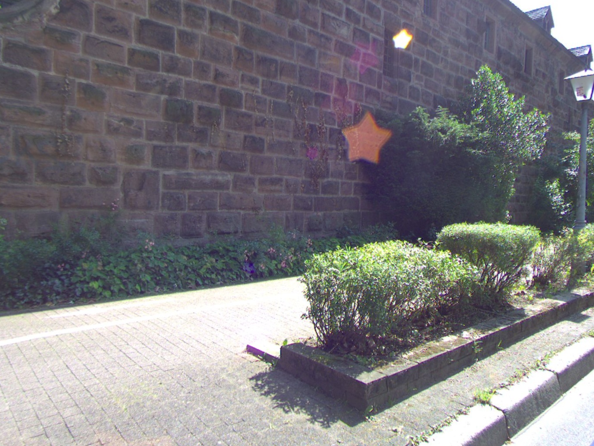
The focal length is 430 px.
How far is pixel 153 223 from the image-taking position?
7422 millimetres

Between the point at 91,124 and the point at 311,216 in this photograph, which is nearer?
the point at 91,124

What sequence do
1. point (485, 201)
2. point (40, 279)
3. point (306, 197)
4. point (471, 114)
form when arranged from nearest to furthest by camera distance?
1. point (40, 279)
2. point (306, 197)
3. point (485, 201)
4. point (471, 114)

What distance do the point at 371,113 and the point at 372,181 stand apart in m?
1.71

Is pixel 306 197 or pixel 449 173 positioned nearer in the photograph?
pixel 306 197

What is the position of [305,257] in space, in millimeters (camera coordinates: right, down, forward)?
(140, 594, 7940)

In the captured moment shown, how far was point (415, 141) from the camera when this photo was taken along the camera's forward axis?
34.9ft

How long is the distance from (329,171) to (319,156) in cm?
46

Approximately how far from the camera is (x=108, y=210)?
6867 millimetres

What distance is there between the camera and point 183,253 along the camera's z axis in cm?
717

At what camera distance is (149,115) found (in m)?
7.23

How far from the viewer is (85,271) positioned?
18.4ft

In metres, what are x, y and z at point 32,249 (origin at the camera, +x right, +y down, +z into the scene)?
(-3.27, 0.32, 5.22)

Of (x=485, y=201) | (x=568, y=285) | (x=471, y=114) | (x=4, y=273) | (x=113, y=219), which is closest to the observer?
(x=4, y=273)

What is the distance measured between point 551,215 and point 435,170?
949 centimetres

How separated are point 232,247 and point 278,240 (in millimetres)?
2369

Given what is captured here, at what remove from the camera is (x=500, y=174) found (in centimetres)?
1284

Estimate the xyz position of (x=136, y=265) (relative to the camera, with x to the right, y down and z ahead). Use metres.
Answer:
(-2.20, 0.56, 5.87)

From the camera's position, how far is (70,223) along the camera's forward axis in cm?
651

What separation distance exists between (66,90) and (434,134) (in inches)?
320

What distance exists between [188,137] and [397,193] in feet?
18.4

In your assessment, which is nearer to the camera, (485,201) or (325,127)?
(325,127)

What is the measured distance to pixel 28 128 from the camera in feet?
19.8
